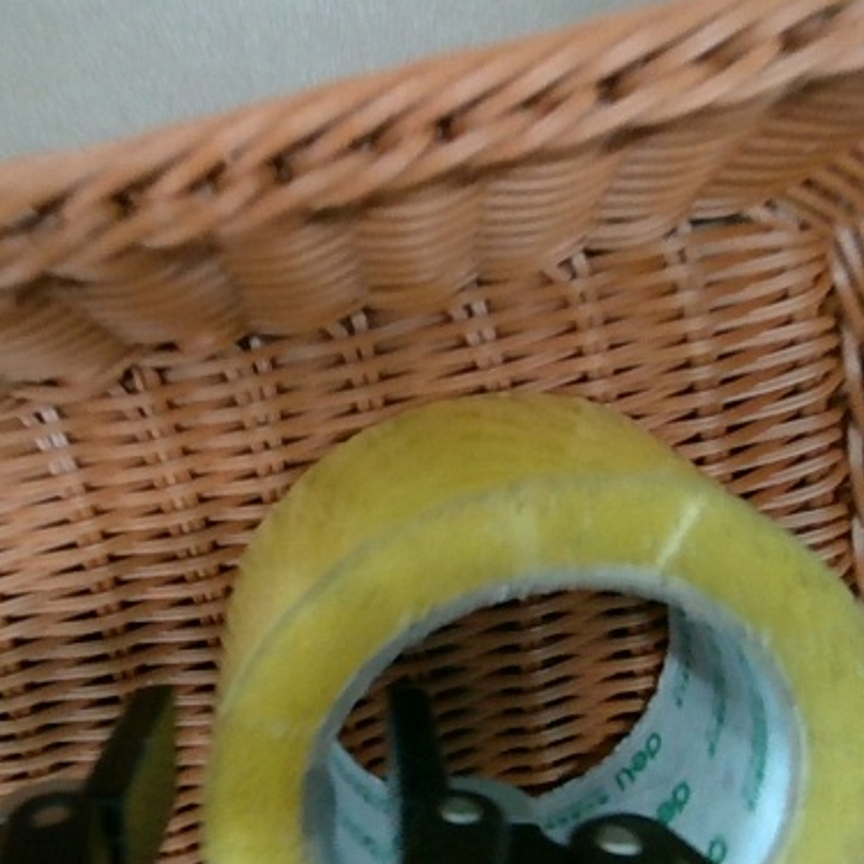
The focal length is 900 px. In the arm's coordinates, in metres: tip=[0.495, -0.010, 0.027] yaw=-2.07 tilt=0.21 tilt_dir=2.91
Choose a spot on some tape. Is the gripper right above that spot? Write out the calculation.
Tape: at (461, 505)
Spot straight below the gripper: (278, 739)
Offset right in the picture ≈ 0.028 m
Offset up in the picture ≈ 0.056 m
Picture right, in the arm's axes = (cos(yaw), sin(yaw)) = (cos(-2.07), sin(-2.07)) = (-0.479, -0.878)
Picture up, in the arm's axes = (-sin(yaw), cos(yaw)) = (0.878, -0.479)
Move = offset right · picture right + offset up · picture up = 0.028 · (-0.479, -0.878) + 0.056 · (0.878, -0.479) = (0.036, -0.051) m
Target = tip + move = (0.495, -0.010) + (0.036, -0.051) = (0.531, -0.061) m
Distance to move = √(0.036² + (-0.051)²) = 0.062 m
Lined up (within 0.02 m)? 0.062 ≥ 0.02, so no
